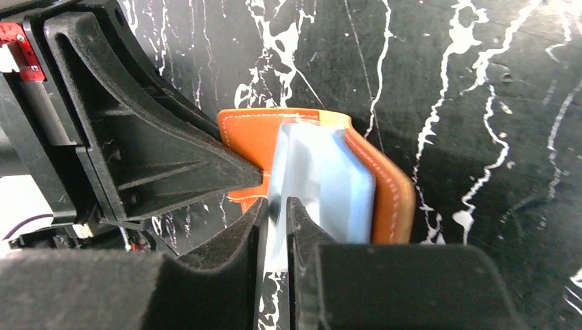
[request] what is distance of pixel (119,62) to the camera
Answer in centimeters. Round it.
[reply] about 13 centimeters
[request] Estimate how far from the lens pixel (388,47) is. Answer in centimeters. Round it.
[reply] about 13 centimeters
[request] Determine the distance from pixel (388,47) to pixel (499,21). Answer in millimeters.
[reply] about 40 millimeters
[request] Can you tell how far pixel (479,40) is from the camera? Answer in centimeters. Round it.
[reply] about 10 centimeters
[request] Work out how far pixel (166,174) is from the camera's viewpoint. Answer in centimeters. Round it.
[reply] about 15 centimeters
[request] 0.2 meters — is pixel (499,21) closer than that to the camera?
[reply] yep
